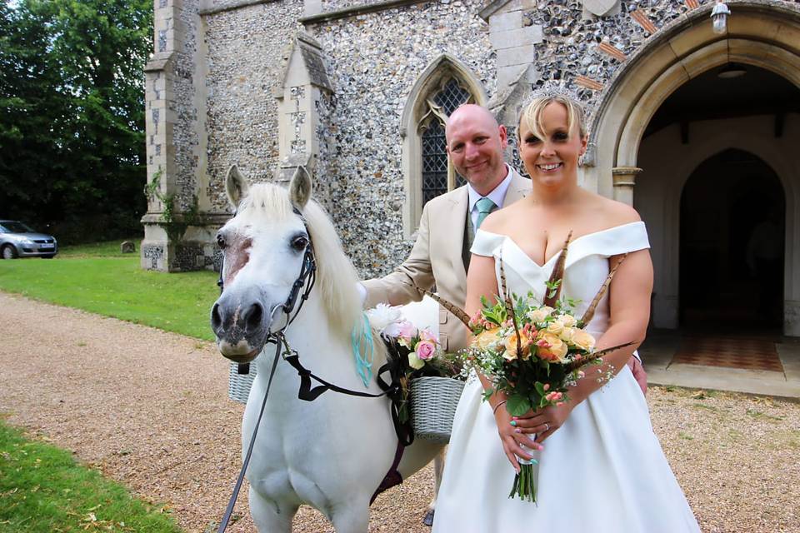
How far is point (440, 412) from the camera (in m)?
2.451
